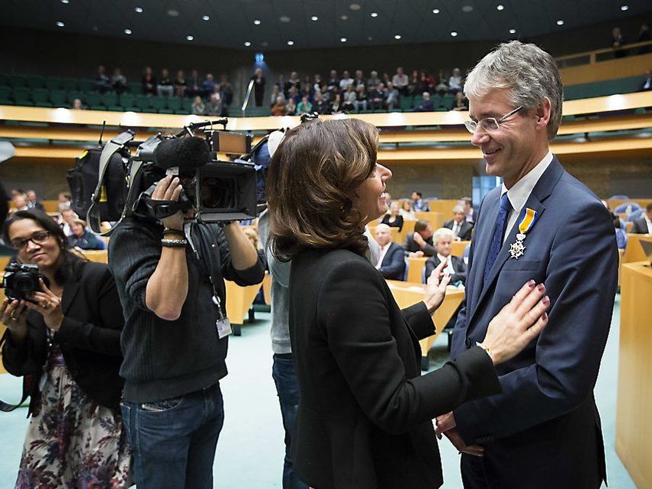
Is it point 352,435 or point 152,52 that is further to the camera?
point 152,52

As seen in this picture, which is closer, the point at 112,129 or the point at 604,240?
the point at 604,240

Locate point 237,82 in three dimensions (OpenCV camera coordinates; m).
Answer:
(-3.61, -6.60, 20.23)

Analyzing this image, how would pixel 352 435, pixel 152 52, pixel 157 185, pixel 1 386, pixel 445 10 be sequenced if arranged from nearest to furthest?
pixel 352 435 → pixel 157 185 → pixel 1 386 → pixel 445 10 → pixel 152 52

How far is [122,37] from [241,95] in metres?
4.77

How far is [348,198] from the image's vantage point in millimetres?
994

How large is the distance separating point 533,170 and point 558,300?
0.35 metres

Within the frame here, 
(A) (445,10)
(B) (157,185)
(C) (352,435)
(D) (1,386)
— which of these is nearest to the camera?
(C) (352,435)

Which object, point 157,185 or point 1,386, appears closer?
point 157,185

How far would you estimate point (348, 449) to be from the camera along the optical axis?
0.94 metres

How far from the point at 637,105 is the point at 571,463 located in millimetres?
14073

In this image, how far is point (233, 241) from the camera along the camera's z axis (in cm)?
163

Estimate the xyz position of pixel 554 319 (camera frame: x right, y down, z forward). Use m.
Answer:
(0.47, 0.16, 1.01)

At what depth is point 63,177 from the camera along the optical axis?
16998 mm

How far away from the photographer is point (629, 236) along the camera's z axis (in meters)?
6.80

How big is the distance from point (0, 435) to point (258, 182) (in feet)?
8.48

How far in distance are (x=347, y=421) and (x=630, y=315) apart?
7.70 ft

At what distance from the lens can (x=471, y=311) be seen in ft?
4.11

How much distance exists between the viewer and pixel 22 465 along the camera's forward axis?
5.72 ft

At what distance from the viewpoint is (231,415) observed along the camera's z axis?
335 cm

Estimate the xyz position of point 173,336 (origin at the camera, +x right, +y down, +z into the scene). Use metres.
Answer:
(-0.43, 0.26, 1.41)

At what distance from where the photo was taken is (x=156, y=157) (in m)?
1.31

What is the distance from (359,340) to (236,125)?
52.6 feet
